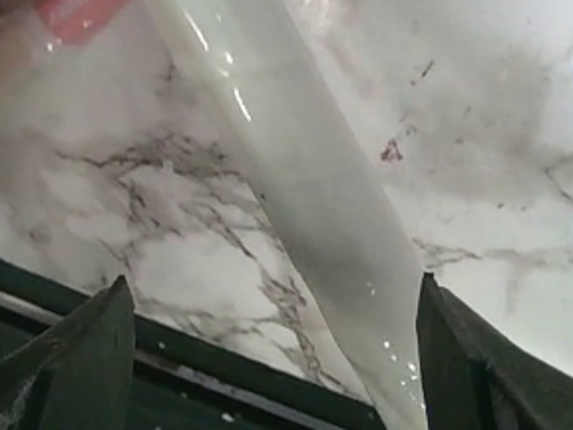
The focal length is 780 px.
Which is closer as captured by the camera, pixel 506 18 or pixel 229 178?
pixel 506 18

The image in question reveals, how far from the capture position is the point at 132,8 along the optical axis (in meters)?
0.260

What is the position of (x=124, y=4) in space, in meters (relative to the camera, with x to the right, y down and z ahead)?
(-0.054, -0.070, 0.260)

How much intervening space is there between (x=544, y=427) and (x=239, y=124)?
0.104 metres

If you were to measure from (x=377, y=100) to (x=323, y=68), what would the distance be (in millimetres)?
20

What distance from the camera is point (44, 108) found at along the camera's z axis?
28.9 centimetres

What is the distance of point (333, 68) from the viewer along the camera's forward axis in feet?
0.822

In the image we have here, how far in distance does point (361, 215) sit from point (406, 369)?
1.48 inches

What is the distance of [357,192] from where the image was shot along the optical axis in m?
0.173

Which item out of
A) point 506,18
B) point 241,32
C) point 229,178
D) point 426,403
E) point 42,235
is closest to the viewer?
point 426,403

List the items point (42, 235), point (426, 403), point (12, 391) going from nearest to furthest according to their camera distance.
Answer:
point (12, 391), point (426, 403), point (42, 235)

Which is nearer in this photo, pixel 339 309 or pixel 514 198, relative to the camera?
pixel 339 309

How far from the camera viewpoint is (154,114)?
0.910 feet

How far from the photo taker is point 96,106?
0.926 feet

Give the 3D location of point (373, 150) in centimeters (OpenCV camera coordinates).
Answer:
(2.9, -2.2, 26.0)

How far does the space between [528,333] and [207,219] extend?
12.3 cm

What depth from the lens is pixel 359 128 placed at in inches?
10.15

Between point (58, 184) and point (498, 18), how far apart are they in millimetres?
175

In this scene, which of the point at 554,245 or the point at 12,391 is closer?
the point at 12,391

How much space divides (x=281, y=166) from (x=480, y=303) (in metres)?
0.137

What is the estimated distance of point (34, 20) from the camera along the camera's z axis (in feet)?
0.814

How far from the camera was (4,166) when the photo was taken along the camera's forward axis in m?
0.307

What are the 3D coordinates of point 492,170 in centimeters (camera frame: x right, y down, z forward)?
(6.7, -1.5, 25.2)
